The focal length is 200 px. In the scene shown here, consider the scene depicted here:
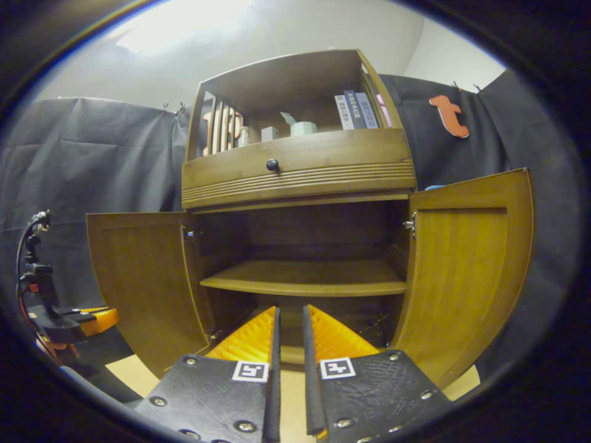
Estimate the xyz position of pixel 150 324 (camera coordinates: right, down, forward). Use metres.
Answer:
(-0.326, 0.265, 0.302)

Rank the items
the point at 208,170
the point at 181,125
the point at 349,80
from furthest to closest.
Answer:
the point at 181,125, the point at 349,80, the point at 208,170

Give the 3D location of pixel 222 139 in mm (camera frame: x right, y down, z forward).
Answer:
(-312, -408, 755)

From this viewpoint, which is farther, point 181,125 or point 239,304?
point 181,125

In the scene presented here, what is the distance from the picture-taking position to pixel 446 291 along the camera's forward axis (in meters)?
0.21

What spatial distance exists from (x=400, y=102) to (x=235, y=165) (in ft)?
2.74

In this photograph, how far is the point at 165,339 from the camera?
0.32 meters

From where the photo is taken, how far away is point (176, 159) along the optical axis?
815mm

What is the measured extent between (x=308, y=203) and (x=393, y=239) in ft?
1.05

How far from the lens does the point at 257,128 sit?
2.615 ft

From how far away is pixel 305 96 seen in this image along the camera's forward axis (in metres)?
0.70

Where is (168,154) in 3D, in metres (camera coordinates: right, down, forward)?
(-0.620, -0.381, 0.788)

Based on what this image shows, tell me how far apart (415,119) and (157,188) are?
1.19 m

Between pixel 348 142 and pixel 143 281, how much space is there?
1.790 ft

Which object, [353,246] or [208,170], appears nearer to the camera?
[208,170]

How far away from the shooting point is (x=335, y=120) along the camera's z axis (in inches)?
27.36

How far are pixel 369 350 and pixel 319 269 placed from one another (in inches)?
21.73

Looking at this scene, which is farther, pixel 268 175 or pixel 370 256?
pixel 370 256

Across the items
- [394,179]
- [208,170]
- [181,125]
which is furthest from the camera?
[181,125]

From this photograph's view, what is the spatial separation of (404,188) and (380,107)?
32.8 cm

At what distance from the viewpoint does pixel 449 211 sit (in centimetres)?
21.4

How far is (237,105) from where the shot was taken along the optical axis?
73.9 centimetres

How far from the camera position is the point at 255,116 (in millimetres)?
805
